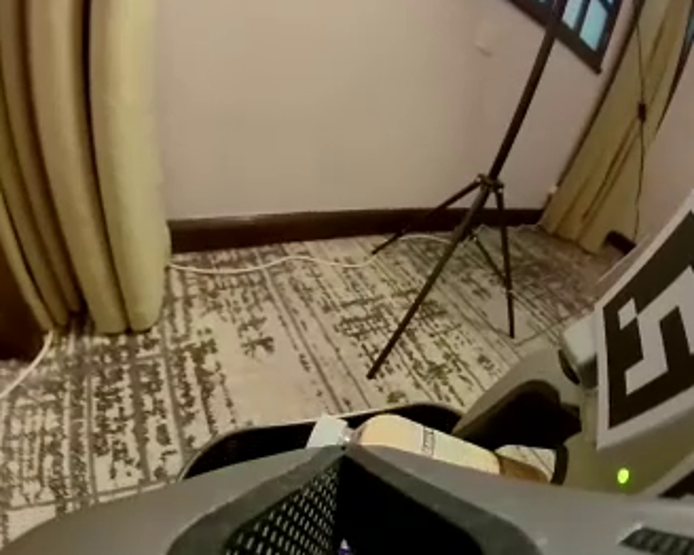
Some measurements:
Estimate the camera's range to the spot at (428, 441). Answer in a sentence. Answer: From where the picture was taken, the spot at (428, 441) is about 16.6 centimeters away.
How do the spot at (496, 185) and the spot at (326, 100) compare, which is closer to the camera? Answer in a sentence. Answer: Between the spot at (496, 185) and the spot at (326, 100), the one closer to the camera is the spot at (496, 185).
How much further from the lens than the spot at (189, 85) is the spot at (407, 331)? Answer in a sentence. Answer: Relative to the spot at (189, 85), the spot at (407, 331) is further back by 21.6 centimeters.
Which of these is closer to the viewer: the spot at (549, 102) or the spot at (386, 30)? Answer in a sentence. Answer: Of the spot at (549, 102) and the spot at (386, 30), nearest the camera position is the spot at (386, 30).
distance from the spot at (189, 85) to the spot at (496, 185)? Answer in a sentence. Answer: In the real scene, the spot at (189, 85) and the spot at (496, 185) are separated by 69.9 centimeters, point to point.
